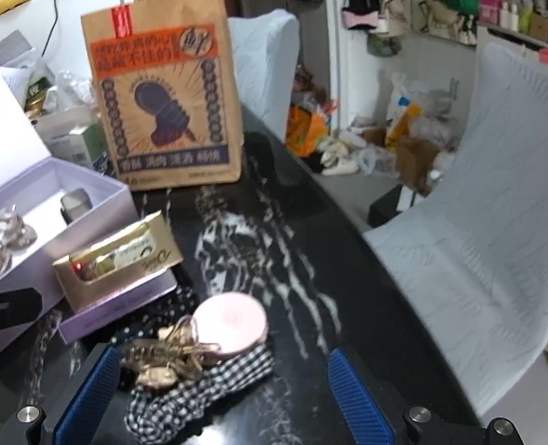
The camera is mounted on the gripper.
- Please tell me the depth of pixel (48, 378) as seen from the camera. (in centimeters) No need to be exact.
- The depth is 18 cm.
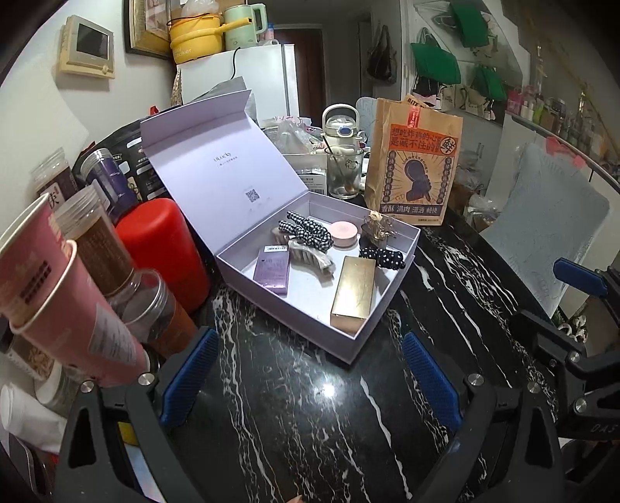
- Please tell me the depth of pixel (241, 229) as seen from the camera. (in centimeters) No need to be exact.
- The depth is 35 cm.
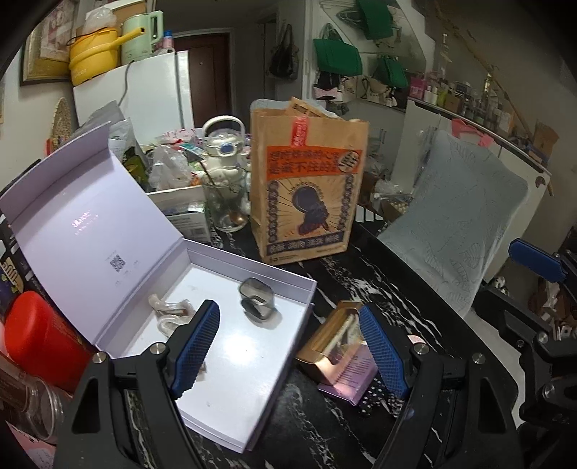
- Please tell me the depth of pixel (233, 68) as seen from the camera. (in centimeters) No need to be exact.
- The depth is 264 cm.
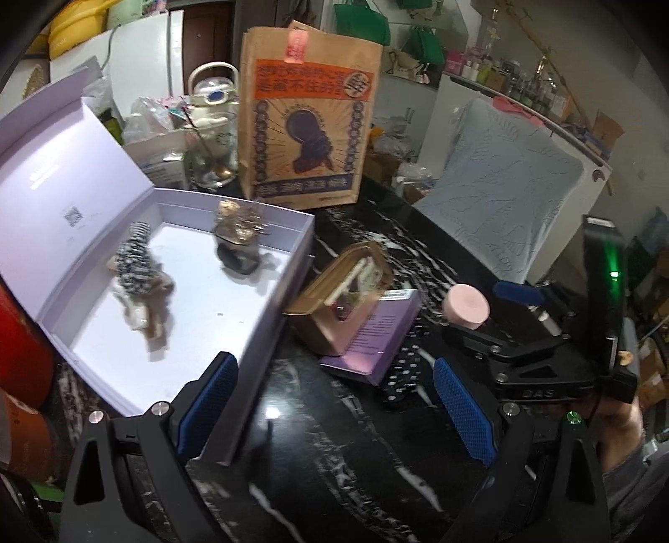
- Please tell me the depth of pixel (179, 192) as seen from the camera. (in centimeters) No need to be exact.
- The depth is 25 cm.
